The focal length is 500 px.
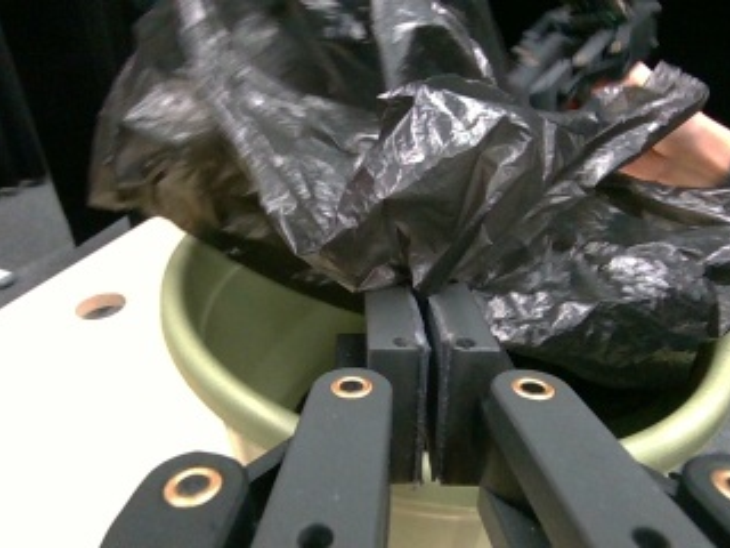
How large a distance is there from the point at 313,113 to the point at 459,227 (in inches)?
2.29

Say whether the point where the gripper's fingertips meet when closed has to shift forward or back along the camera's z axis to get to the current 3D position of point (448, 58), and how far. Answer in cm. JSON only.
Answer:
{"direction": "forward", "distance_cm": 3.1}

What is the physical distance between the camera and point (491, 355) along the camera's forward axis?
0.261 ft

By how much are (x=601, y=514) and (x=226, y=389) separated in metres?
0.097

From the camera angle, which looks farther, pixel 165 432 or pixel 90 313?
pixel 90 313

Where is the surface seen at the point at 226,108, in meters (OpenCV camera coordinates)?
(-0.035, -0.042, 0.127)

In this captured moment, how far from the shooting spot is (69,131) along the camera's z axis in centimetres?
146.2

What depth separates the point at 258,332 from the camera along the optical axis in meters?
0.250

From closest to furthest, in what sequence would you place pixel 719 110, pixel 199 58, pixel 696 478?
1. pixel 696 478
2. pixel 199 58
3. pixel 719 110

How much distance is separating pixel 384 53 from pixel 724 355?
14.1cm

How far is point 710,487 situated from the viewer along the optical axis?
53 millimetres

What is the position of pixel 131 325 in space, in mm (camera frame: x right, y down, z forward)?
(-224, 49, 474)

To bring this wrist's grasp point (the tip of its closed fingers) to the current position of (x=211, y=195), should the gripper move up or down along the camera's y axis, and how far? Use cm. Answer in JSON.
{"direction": "up", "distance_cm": 3.1}

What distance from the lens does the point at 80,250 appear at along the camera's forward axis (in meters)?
1.846

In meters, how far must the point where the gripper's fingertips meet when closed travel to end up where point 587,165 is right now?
0.066

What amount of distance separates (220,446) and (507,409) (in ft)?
1.101

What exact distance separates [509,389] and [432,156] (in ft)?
0.172

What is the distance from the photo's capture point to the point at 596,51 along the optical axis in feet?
0.953

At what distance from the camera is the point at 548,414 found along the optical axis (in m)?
0.064

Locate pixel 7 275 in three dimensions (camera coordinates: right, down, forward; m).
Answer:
(-1.196, 0.004, 1.652)

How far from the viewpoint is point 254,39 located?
141 mm

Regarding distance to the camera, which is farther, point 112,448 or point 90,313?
point 90,313

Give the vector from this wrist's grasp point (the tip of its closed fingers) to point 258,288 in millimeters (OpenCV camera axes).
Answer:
(-64, 0, 138)

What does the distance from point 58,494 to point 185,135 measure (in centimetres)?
30.2

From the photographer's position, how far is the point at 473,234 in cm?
10.8

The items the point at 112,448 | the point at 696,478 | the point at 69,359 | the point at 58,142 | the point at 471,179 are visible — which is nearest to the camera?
the point at 696,478

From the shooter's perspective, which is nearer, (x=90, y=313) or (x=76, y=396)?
(x=76, y=396)
